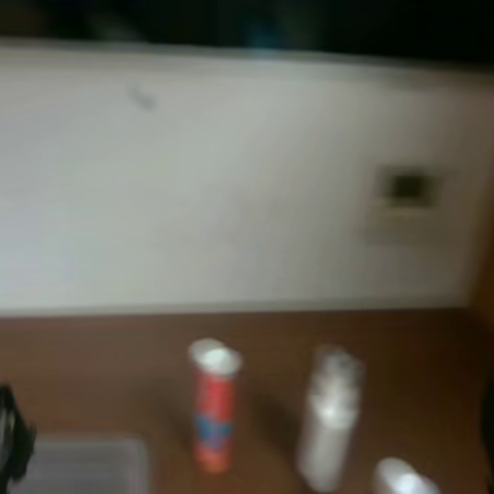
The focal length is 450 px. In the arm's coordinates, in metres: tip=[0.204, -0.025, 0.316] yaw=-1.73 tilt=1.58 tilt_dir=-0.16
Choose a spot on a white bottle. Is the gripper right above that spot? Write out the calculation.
White bottle: pixel (334, 391)
Where the gripper would land: below the picture
Error right in the picture ≈ 0.106 m
Error up in the picture ≈ 0.247 m
Picture right, in the arm's axes = (cos(yaw), sin(yaw)) = (cos(-1.73), sin(-1.73)) = (-0.159, -0.987)
Picture up, in the arm's axes = (-sin(yaw), cos(yaw)) = (0.987, -0.159)
Move = error right × picture right + error up × picture up = 0.106 × (-0.159, -0.987) + 0.247 × (0.987, -0.159) = (0.227, -0.144) m
Goal = tip + move = (0.204, -0.025) + (0.227, -0.144) = (0.431, -0.169) m
Distance to move = √(0.227² + (-0.144)²) = 0.269 m
Lined up (within 0.02 m)? 0.269 ≥ 0.02, so no
